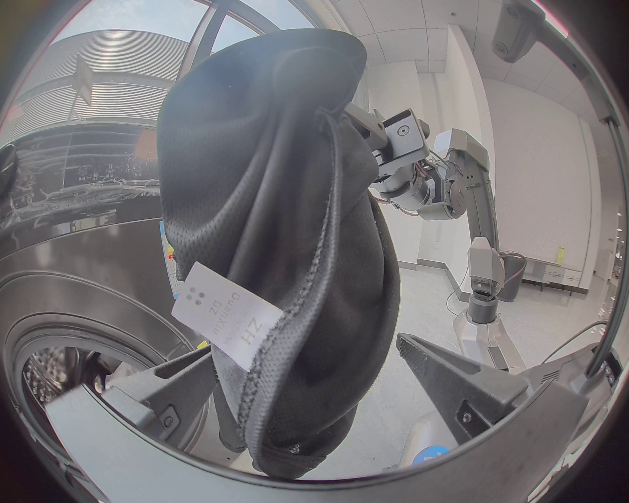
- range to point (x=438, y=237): 205cm
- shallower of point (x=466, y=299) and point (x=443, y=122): Point (x=466, y=299)
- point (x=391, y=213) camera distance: 206cm
